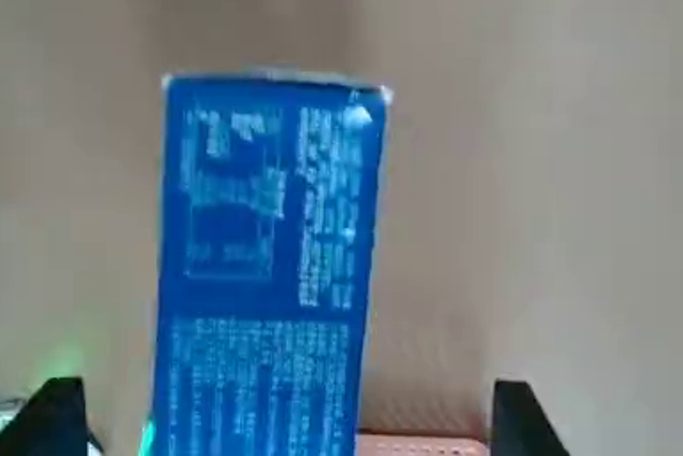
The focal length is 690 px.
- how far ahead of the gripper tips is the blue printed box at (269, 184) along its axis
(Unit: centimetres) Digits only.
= 4.7
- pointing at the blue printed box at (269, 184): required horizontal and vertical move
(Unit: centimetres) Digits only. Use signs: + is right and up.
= (-1.0, +4.0)
